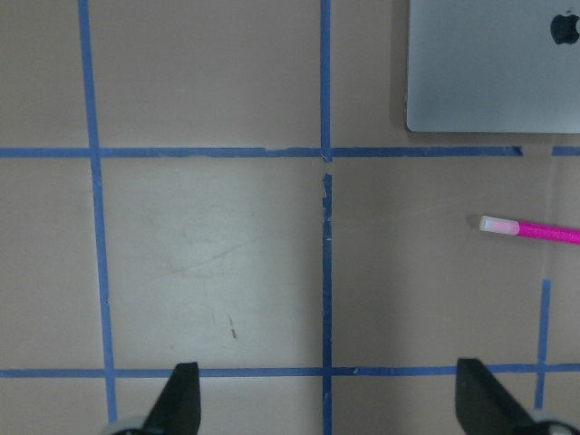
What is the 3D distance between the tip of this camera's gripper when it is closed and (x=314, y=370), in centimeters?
32.9

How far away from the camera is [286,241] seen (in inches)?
17.86

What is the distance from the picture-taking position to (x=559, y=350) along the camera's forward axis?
468 mm

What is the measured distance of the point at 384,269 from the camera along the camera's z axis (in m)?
0.457

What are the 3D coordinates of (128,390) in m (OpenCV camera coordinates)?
(-0.188, 0.197, 0.475)

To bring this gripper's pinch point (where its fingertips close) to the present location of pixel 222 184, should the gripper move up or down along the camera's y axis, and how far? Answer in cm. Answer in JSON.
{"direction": "up", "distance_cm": 9.3}

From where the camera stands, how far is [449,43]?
1.390 ft

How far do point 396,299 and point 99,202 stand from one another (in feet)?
1.112

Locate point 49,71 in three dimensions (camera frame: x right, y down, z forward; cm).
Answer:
(-25.5, -15.2, 43.5)

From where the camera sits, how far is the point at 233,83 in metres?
0.435

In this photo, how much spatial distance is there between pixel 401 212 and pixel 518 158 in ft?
0.442

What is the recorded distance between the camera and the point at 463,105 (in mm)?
431

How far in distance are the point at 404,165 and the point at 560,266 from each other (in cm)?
20.6

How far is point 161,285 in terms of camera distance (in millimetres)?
460

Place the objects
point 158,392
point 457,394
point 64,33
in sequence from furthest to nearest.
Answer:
1. point 158,392
2. point 64,33
3. point 457,394

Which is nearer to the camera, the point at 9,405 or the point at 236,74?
the point at 236,74

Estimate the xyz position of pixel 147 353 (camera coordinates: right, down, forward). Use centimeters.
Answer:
(-16.4, 15.4, 46.9)

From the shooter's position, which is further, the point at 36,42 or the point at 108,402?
the point at 108,402

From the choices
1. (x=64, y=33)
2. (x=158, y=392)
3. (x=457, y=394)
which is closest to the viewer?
(x=457, y=394)

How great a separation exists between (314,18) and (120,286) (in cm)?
35.1

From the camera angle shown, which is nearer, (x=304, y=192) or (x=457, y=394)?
(x=457, y=394)

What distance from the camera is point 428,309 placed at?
0.462 meters

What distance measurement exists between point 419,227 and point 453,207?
0.043 meters

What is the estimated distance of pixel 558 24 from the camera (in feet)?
1.378

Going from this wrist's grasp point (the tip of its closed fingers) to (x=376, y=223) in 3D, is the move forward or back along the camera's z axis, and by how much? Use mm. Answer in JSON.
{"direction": "forward", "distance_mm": 290}

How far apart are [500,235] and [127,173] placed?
40.7cm

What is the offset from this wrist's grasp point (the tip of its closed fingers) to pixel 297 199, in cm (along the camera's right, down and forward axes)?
(-0.8, -7.7, 28.8)
